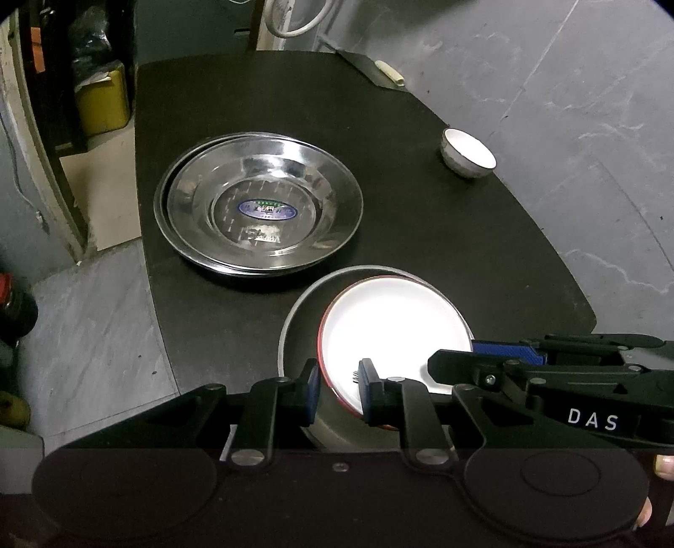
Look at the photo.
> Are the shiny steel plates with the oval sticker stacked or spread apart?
They are stacked one on top of the other.
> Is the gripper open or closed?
Partly open
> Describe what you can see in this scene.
A dark table stands against a grey marbled wall, holding shiny steel plates, a white dish with a red rim resting on a metal one, and a small bowl. A flat-bladed tool with a pale handle lies near the far edge. A black gripper reaches in from the bottom, and a yellow container sits on the floor at the upper left.
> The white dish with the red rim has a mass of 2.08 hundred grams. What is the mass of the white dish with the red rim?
The white dish with the red rim has a mass of 2.08 hundred grams.
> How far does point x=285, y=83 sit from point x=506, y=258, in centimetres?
40.5
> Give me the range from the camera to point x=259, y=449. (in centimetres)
5.8
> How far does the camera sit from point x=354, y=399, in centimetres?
14.6
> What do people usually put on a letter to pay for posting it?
A postage stamp
